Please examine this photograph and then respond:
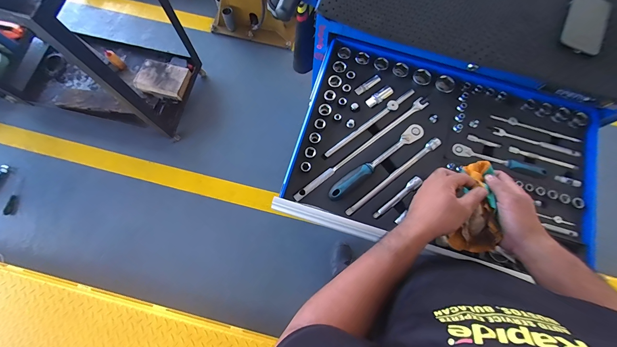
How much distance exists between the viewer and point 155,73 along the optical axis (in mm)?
1463

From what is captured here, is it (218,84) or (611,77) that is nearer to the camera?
(611,77)

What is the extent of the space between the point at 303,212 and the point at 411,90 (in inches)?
14.29

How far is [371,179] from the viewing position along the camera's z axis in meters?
0.572

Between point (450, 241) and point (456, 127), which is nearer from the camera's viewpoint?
point (450, 241)

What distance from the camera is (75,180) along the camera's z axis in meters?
1.500

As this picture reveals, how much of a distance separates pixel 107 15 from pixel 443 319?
2344mm

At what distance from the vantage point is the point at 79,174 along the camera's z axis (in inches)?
59.18

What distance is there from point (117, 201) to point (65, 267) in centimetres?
38.3

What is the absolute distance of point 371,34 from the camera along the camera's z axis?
22.26 inches

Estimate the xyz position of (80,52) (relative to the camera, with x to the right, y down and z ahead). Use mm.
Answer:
(-704, -374, 864)

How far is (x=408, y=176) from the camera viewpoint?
580 mm

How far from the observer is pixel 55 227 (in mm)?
1461

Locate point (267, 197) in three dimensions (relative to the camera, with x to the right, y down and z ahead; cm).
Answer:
(-21.5, 12.6, 147.4)

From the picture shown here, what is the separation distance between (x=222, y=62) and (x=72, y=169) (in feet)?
3.262

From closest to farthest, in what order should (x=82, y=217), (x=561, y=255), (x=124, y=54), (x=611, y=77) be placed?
(x=561, y=255), (x=611, y=77), (x=82, y=217), (x=124, y=54)

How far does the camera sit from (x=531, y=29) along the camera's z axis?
598 mm

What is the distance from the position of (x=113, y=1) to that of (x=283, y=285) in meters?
2.052

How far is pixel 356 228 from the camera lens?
51.3cm

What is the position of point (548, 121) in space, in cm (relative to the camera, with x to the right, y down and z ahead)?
(54.5, -11.8, 63.9)

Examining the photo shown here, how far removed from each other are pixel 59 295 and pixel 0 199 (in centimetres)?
79.4

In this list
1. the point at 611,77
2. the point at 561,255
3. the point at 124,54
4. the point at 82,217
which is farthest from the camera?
the point at 124,54

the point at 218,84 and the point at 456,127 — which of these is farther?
the point at 218,84
